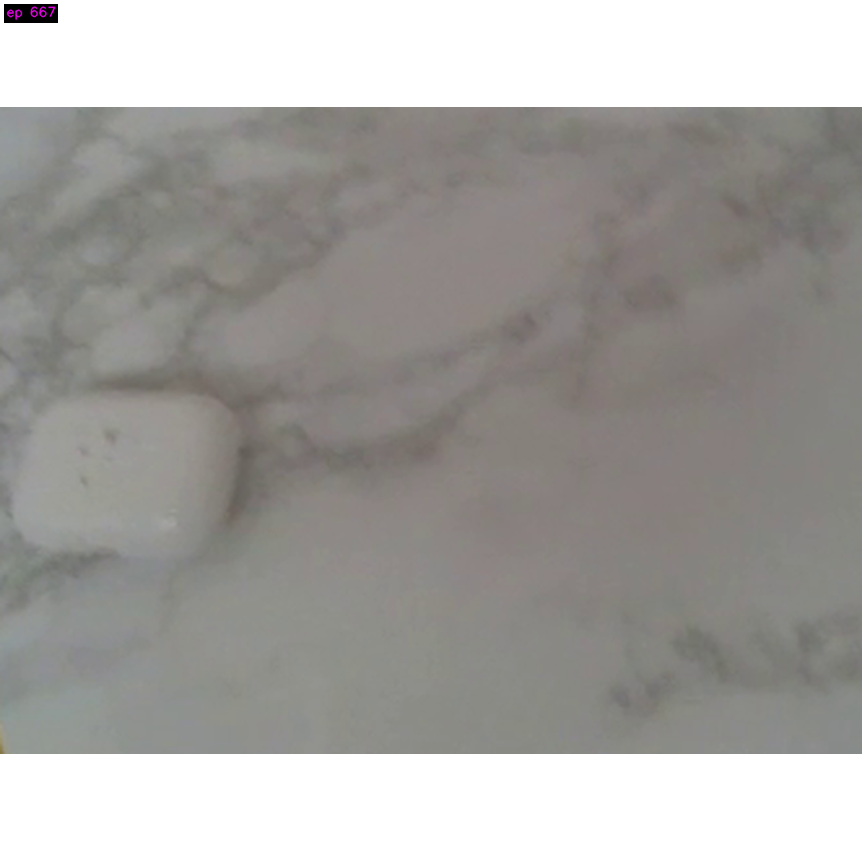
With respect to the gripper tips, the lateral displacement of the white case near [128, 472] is 4 inches to the left.
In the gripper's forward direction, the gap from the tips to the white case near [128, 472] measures 6 inches.
